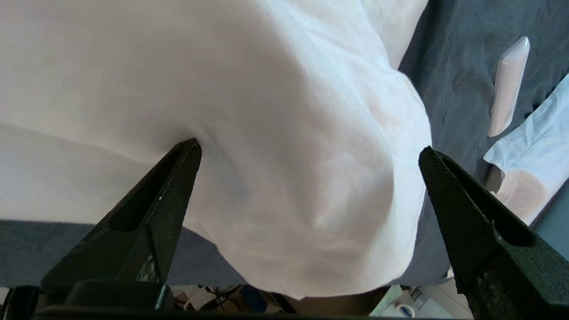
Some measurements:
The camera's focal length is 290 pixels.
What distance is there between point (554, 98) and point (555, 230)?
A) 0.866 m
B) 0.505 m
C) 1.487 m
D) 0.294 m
B
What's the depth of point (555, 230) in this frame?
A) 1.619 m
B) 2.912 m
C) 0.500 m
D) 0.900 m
D
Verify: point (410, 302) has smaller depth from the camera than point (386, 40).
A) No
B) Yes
A
